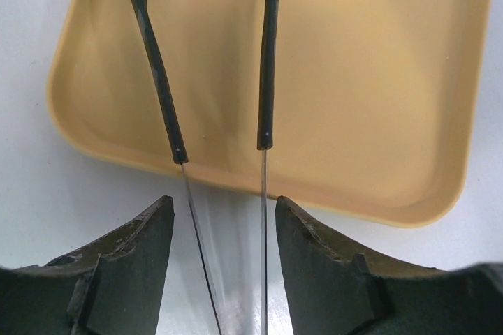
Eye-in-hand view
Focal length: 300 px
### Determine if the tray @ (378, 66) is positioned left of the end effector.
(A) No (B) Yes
(A)

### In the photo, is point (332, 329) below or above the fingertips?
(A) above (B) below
(B)

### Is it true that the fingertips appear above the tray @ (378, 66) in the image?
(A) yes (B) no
(B)

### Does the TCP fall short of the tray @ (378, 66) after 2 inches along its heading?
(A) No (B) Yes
(B)

